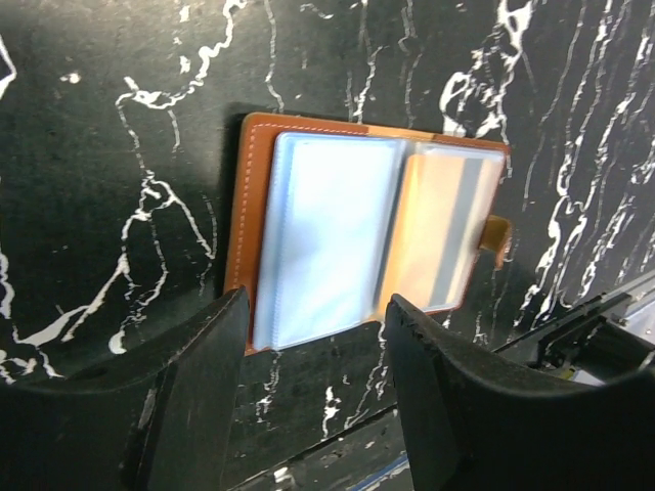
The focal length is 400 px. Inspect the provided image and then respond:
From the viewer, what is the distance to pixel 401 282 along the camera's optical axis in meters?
0.212

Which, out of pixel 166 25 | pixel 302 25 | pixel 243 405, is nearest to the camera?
pixel 166 25

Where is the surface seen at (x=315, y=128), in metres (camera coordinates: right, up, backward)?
(-0.002, 0.045, -0.152)

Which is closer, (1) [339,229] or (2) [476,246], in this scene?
(1) [339,229]

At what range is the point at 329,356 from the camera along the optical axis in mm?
222

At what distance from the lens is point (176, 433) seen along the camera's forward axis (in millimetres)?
79

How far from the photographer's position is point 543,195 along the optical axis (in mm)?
287

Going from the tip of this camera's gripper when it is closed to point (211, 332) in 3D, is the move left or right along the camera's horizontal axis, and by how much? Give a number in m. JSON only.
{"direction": "left", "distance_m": 0.026}

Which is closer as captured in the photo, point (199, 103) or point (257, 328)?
point (199, 103)

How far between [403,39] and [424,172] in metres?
0.058

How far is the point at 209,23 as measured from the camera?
4.94 inches

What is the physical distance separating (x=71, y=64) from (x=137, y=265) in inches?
2.59

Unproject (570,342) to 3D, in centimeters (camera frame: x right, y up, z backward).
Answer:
(26.8, -10.0, -42.5)

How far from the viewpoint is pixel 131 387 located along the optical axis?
0.062 metres

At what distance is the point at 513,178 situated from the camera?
0.256 meters

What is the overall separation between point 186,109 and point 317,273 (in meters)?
0.084

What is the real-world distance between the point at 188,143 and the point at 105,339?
0.078 meters

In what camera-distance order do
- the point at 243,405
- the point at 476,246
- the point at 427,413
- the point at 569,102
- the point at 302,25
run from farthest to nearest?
the point at 569,102, the point at 476,246, the point at 243,405, the point at 302,25, the point at 427,413

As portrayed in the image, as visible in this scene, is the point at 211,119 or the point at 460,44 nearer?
the point at 211,119

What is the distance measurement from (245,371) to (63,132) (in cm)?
12.6

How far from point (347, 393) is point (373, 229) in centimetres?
11.5

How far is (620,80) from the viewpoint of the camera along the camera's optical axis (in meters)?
0.285

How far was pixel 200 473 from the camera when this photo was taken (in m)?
0.093

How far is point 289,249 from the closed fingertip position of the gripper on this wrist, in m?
0.025

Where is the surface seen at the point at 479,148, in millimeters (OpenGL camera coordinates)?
(81, 51, -204)

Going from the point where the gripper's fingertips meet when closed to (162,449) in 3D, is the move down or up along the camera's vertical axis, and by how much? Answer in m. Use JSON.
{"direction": "down", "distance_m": 0.017}

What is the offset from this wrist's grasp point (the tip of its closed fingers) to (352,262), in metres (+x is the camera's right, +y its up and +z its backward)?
(0.017, 0.012, -0.036)
